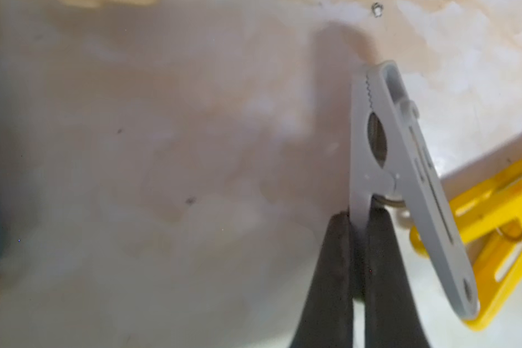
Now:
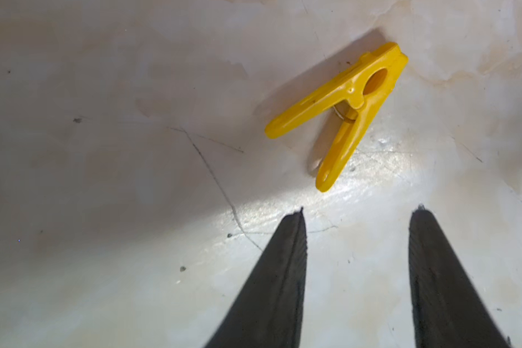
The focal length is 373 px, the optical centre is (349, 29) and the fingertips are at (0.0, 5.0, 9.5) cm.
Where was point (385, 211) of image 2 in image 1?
out of view
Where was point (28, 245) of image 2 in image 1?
out of view
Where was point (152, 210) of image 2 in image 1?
[262, 328]
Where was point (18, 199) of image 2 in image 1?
[107, 296]
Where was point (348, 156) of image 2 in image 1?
[509, 290]
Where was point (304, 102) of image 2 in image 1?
[462, 211]
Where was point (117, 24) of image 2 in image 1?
[253, 85]
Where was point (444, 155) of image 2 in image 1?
out of view
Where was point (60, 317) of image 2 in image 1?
out of view
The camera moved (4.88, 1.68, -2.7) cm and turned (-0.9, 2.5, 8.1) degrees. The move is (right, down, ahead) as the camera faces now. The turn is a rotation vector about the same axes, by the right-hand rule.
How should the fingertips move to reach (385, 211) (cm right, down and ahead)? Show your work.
In image 1: out of view, so can't triangulate
Depth ≈ 15.0 cm
Right of the camera ≈ 1.4 cm
Down from the camera ≈ 6.9 cm
From the fingertips = (right, down, depth) - fingertips = (1.4, 6.9, 15.0) - (0.0, 5.0, 9.5) = (1.4, 1.9, 5.5) cm
Would closing now pinch that exact spot? no
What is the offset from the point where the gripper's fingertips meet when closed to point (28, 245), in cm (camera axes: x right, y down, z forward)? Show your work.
In image 1: out of view, so can't triangulate
Depth ≈ 11.5 cm
Right of the camera ≈ -9.9 cm
Down from the camera ≈ 6.3 cm
From the fingertips = (right, down, depth) - fingertips = (-9.9, 6.3, 11.5) - (0.0, 5.0, 9.5) = (-9.9, 1.3, 2.0) cm
Would closing now pinch that exact spot? no
